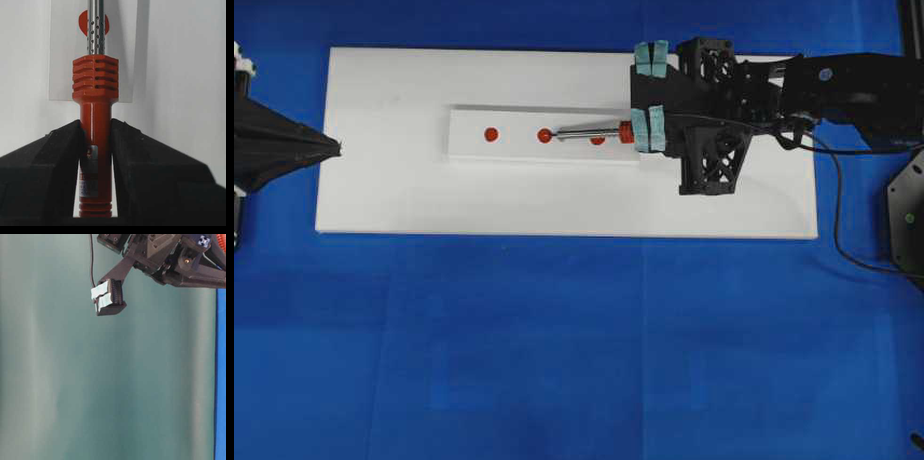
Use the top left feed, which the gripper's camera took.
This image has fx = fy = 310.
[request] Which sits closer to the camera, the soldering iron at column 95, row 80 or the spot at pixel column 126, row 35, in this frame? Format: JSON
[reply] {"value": "soldering iron at column 95, row 80"}
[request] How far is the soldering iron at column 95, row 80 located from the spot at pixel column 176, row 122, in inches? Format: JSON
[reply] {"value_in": 3.8}
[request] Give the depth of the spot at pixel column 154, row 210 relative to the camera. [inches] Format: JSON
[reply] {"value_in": 2.8}
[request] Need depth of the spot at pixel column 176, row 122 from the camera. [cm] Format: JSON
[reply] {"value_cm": 22.8}
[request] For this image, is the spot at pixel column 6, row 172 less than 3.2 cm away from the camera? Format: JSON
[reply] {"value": false}
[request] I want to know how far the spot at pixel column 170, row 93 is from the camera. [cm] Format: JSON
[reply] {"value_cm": 22.5}
